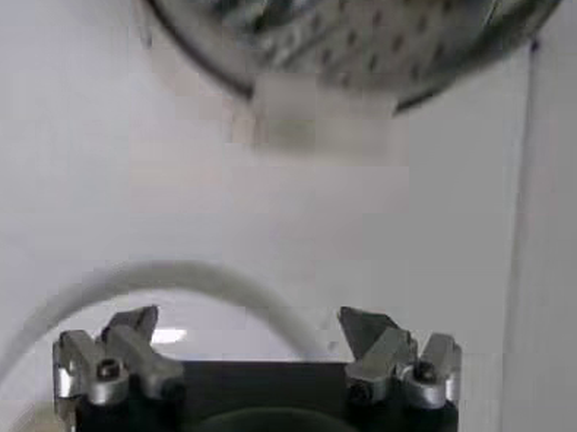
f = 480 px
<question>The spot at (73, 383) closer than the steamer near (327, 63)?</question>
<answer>Yes.</answer>
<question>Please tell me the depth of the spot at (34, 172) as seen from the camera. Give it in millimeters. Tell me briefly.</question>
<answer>From the lens, the spot at (34, 172) is about 413 millimeters away.</answer>
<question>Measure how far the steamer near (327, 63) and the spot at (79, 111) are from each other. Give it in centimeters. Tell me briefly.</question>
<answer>The real-world distance between the steamer near (327, 63) and the spot at (79, 111) is approximately 24.0 centimeters.</answer>
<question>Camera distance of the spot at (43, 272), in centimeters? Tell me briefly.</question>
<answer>The range from the camera to the spot at (43, 272) is 41.3 centimeters.</answer>
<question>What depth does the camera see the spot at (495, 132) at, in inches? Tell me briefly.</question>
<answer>In camera coordinates, the spot at (495, 132) has a depth of 21.4 inches.</answer>
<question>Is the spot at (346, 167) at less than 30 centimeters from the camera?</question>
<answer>No.</answer>
